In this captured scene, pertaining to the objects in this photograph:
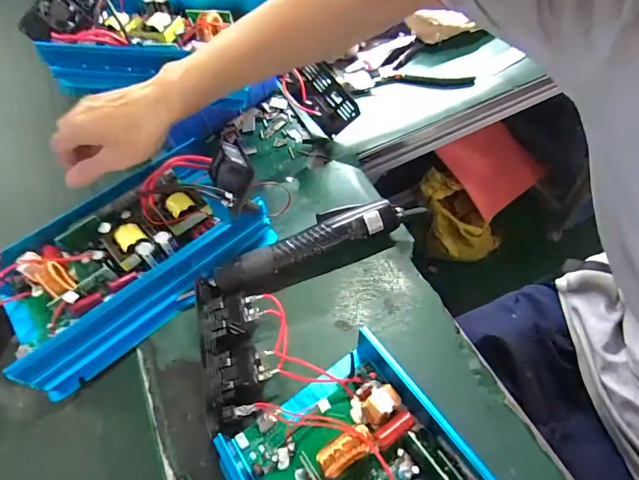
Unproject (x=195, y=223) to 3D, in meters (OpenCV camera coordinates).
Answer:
(-0.132, -0.017, 0.423)

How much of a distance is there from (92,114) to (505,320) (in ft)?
1.58

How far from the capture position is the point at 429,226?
117.2 centimetres

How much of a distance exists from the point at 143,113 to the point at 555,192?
116.0cm

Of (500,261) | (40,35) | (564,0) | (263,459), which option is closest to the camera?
(564,0)

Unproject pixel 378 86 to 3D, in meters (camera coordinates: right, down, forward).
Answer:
(0.085, -0.222, 0.574)

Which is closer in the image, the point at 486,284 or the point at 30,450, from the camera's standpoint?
the point at 30,450

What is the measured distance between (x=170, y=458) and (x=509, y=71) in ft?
2.00

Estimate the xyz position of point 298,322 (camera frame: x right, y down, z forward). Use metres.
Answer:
(-0.021, 0.081, 0.390)

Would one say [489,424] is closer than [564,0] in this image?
No

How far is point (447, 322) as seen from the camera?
382 millimetres

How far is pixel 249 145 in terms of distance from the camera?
1.780 ft

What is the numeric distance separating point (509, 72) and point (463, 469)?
0.50m

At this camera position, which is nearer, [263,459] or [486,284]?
[263,459]

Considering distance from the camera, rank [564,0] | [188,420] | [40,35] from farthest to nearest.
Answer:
[40,35]
[188,420]
[564,0]

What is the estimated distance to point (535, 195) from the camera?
3.818ft

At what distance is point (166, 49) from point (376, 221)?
29.4cm

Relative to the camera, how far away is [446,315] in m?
0.39

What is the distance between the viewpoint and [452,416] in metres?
0.33

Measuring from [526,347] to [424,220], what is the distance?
0.74 metres

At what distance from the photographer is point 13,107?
83.6 cm

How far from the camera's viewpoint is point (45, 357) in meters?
0.34

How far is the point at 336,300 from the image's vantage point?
1.334ft
